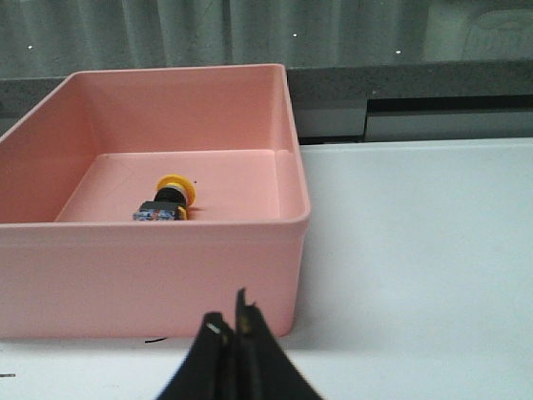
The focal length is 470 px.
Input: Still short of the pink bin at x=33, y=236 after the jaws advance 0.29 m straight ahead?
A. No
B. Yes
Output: A
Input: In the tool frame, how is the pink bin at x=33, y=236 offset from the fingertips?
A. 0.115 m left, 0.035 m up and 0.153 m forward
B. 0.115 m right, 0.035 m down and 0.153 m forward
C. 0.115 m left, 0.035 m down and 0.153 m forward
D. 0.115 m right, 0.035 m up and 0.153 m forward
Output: C
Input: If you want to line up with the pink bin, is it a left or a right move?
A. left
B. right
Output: A
